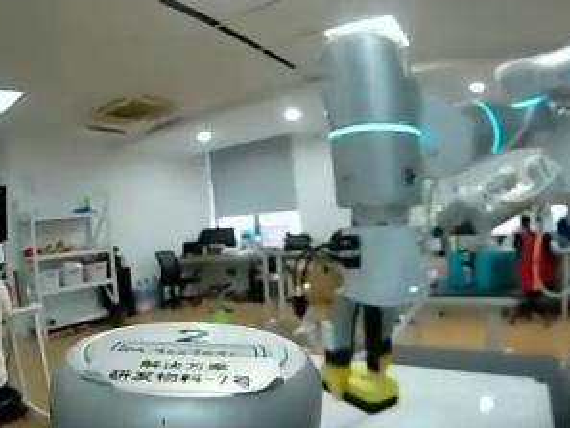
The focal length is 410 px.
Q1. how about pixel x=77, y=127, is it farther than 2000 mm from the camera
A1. yes

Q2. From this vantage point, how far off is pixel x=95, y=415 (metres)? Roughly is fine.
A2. 0.06 m

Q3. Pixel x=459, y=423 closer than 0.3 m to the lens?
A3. no

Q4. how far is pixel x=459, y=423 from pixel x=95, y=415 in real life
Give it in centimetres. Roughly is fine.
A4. 55 cm

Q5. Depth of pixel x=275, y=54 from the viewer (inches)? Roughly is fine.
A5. 140 in

